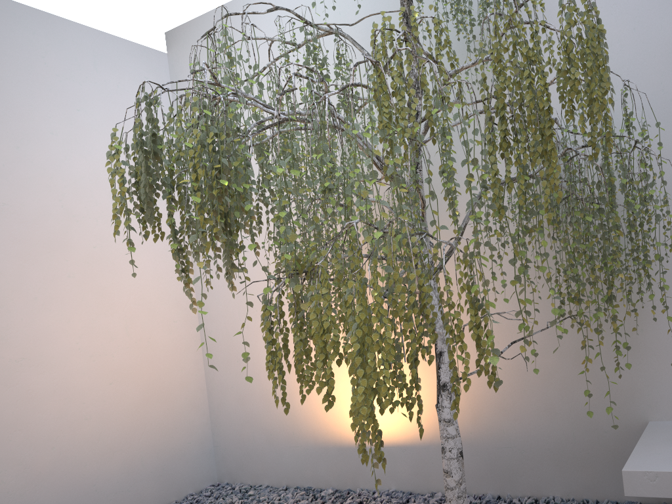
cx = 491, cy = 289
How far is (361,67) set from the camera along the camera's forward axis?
3386mm

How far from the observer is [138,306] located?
373 cm

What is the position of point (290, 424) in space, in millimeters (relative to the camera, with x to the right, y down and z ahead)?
(-1362, 931, 3789)

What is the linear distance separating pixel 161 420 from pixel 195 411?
260 mm

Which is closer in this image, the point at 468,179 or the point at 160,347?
the point at 468,179

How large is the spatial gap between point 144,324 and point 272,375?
8.15ft

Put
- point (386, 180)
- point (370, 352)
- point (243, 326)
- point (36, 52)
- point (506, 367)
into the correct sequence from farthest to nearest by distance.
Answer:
point (36, 52) → point (506, 367) → point (243, 326) → point (386, 180) → point (370, 352)

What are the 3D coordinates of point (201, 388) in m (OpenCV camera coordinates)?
(-2.13, 0.74, 4.08)

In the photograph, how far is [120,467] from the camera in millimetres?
3516

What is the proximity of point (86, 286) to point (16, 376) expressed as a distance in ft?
2.09

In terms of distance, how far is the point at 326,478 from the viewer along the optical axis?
3680 mm

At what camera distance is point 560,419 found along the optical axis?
9.75 feet

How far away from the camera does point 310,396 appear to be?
146 inches

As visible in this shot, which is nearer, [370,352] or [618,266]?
[370,352]

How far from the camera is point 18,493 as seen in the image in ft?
9.93

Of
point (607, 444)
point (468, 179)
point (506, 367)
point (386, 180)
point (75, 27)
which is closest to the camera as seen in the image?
point (468, 179)

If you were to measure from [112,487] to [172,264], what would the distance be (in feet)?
4.96

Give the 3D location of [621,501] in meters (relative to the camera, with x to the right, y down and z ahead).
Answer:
(0.70, 1.10, 2.85)

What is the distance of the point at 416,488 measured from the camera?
3383 millimetres

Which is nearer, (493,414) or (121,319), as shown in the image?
(493,414)

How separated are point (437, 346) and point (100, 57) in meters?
3.16

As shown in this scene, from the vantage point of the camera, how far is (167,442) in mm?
3812

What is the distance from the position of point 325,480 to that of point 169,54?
333 centimetres
